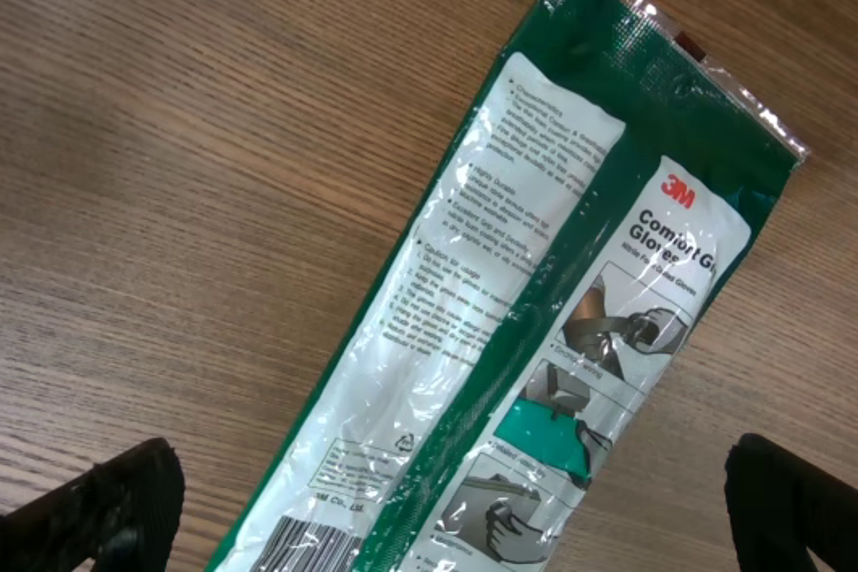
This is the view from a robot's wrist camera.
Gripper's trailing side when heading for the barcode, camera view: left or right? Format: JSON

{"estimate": "right"}

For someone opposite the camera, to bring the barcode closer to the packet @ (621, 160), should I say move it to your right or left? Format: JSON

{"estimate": "left"}

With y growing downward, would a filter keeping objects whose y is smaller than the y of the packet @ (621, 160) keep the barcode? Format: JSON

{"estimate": "no"}

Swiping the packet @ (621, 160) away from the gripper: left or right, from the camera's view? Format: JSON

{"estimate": "right"}

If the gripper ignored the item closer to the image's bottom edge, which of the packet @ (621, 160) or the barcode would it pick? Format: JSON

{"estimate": "the packet"}

